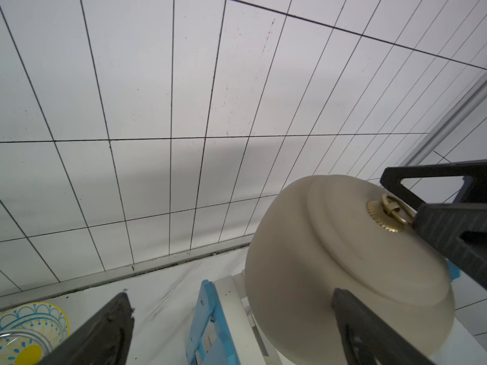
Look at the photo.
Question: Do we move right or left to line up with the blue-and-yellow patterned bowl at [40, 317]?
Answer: Left.

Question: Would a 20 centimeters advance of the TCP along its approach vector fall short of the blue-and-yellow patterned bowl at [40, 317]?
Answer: No.

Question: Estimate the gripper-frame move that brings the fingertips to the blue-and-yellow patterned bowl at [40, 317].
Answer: Left: 30.3 centimeters; down: 24.1 centimeters; forward: 14.1 centimeters.

